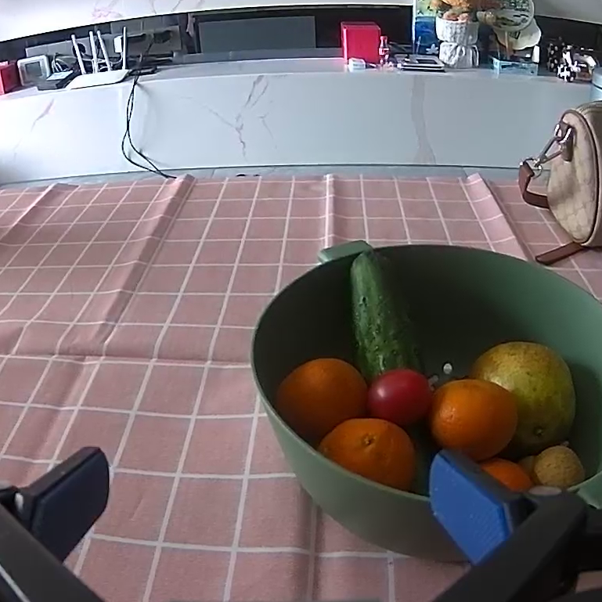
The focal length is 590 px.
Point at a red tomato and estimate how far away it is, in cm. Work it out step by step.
Location: (399, 395)
Edges: (370, 386), (429, 405)
Apparent span = sqrt((429 - 370)^2 + (405 - 386)^2) = 62 px
Real span ≈ 2.9 cm
Distance from the camera = focal length * real span / apparent span = 590 * 2.9 / 62 = 27.6 cm
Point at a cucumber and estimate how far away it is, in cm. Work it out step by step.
Location: (387, 345)
Edges: (353, 319), (404, 308)
Apparent span = sqrt((404 - 353)^2 + (319 - 308)^2) = 52 px
Real span ≈ 2.8 cm
Distance from the camera = focal length * real span / apparent span = 590 * 2.8 / 52 = 31.8 cm
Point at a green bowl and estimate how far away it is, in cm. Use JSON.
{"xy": [469, 300], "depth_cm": 34.5}
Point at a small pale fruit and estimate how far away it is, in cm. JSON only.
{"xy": [556, 466], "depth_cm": 24.2}
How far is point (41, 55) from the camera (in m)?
1.85
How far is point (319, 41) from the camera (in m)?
1.84
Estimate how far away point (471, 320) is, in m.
0.35
